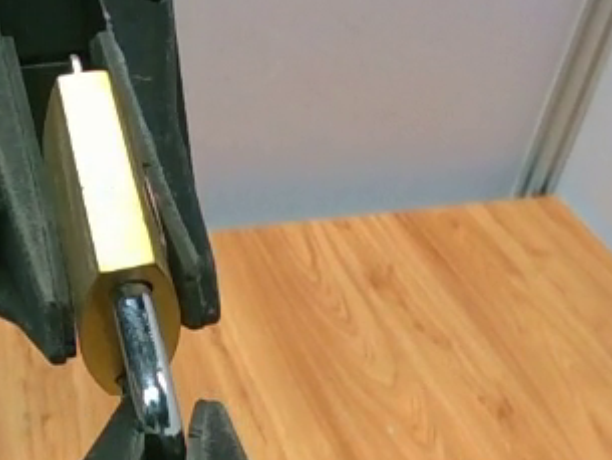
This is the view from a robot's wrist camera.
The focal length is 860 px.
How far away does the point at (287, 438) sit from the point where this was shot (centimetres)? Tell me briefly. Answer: From the lens, the point at (287, 438) is about 67.2cm away.
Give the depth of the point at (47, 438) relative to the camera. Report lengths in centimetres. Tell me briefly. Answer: The camera is separated from the point at (47, 438) by 63.1cm.
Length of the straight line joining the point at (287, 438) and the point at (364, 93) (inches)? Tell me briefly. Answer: The direct distance between the point at (287, 438) and the point at (364, 93) works out to 15.4in.
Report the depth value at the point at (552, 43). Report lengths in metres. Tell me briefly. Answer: The depth of the point at (552, 43) is 0.962m.
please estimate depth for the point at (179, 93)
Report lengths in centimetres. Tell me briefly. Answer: The camera is separated from the point at (179, 93) by 18.9cm.
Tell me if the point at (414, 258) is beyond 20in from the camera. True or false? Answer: true
